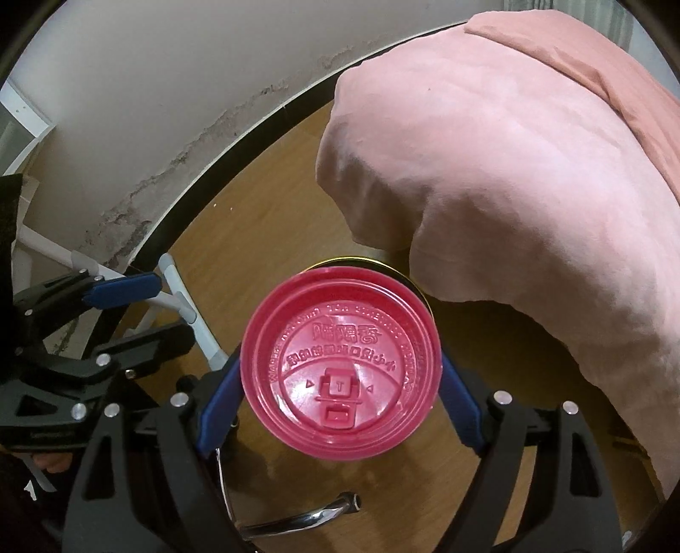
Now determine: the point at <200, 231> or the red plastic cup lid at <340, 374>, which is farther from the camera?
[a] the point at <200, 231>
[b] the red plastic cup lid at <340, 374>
[a]
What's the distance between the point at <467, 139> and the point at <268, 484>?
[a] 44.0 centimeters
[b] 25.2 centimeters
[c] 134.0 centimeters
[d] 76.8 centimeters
[d]
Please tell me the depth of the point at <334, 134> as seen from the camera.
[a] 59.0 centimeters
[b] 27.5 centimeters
[b]
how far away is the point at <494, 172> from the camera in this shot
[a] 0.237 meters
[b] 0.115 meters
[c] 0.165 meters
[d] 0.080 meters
[c]
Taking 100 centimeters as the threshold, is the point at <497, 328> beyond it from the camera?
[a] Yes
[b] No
[b]
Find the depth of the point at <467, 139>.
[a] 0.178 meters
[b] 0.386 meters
[a]
